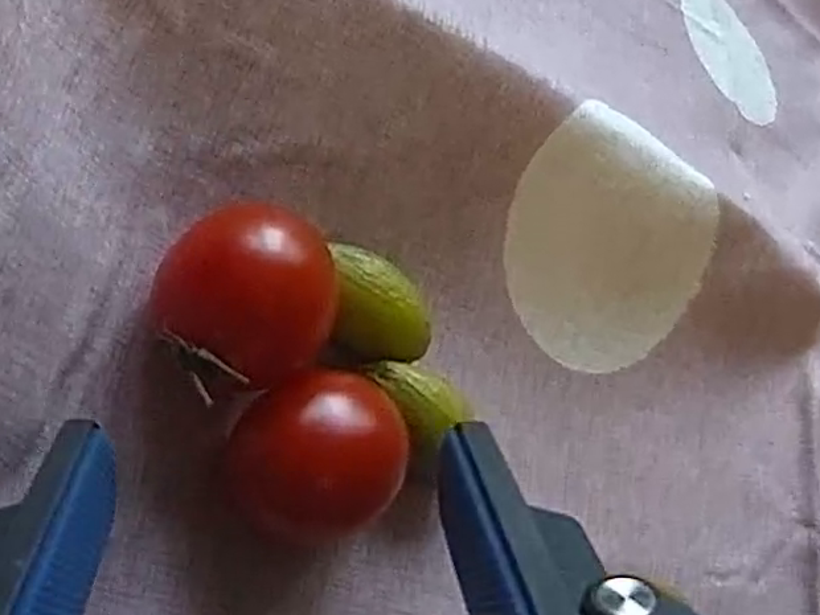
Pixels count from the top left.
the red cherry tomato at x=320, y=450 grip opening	3.0 cm
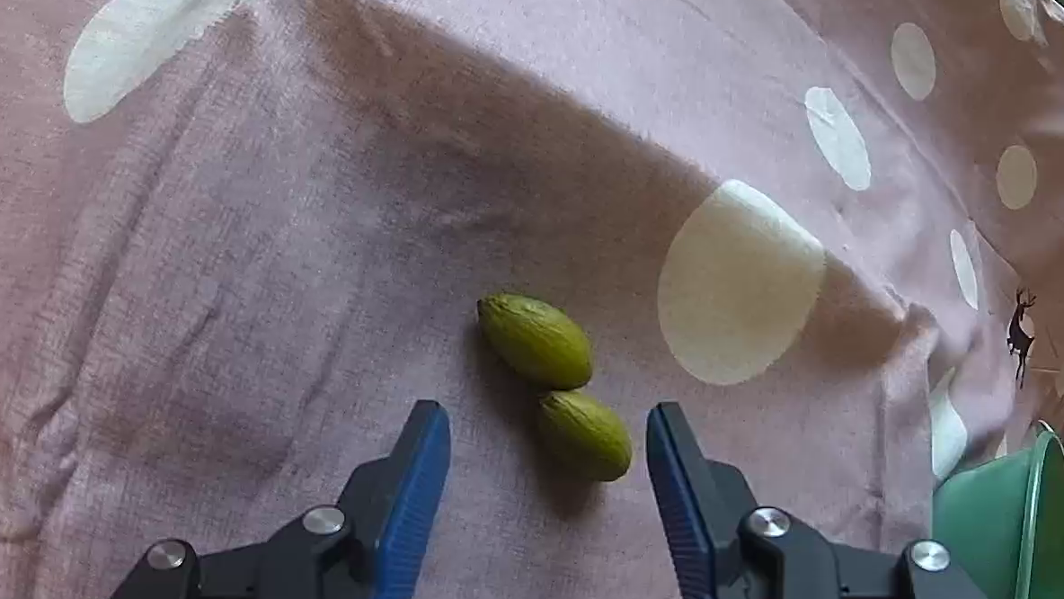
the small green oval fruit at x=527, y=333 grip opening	1.8 cm
